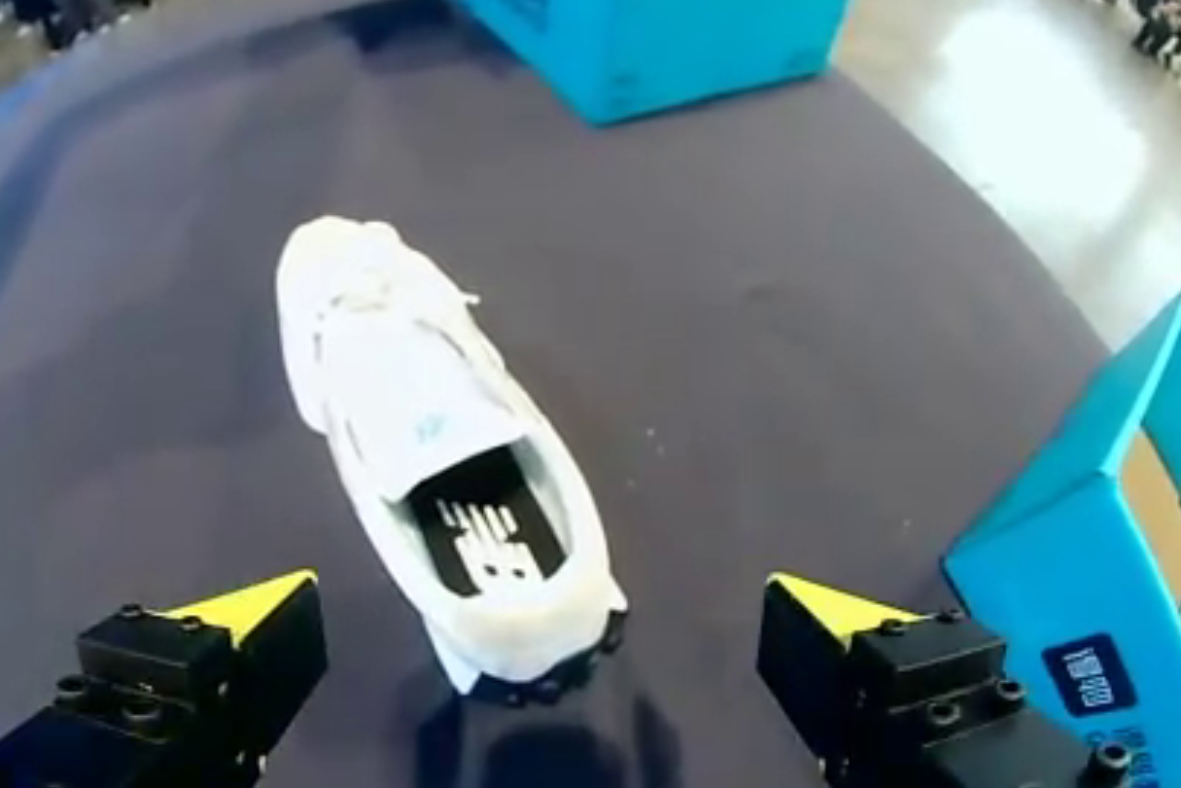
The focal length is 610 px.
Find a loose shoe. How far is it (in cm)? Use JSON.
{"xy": [435, 433], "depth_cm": 23.6}
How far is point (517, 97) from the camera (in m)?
0.505
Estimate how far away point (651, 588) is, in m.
0.299
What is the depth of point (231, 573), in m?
0.290
